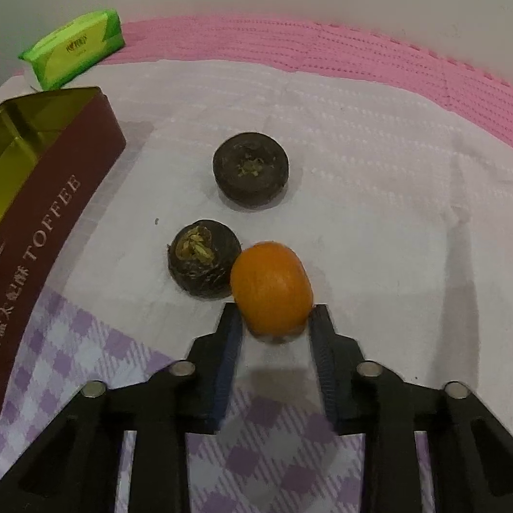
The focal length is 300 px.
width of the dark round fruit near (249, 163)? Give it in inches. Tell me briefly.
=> The dark round fruit near (249, 163) has a width of 1.7 inches.
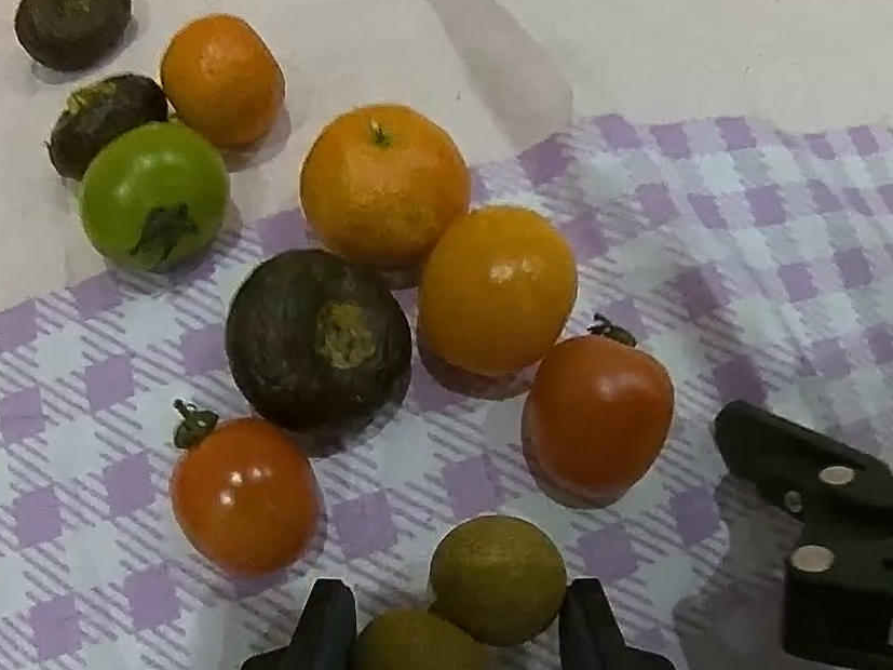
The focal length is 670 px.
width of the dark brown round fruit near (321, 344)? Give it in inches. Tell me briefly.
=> The dark brown round fruit near (321, 344) has a width of 1.5 inches.
